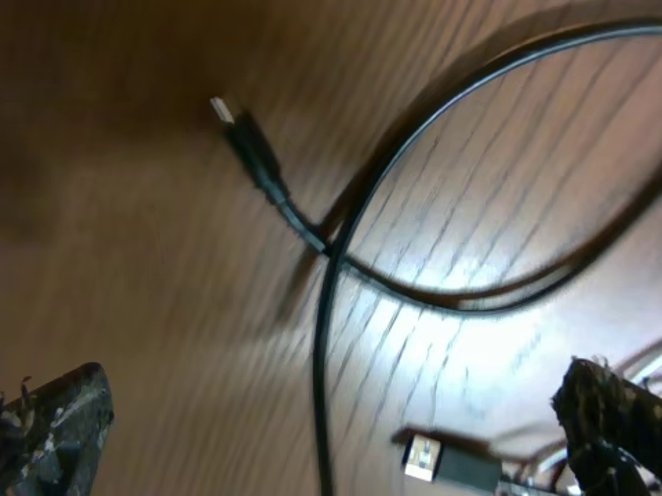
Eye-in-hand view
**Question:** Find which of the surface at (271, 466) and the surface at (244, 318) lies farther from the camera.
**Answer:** The surface at (271, 466).

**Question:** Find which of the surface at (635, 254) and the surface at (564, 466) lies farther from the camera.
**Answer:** The surface at (564, 466).

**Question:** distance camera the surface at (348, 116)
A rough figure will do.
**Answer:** 12 cm.

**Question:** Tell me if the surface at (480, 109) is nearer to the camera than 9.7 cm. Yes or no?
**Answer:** No.

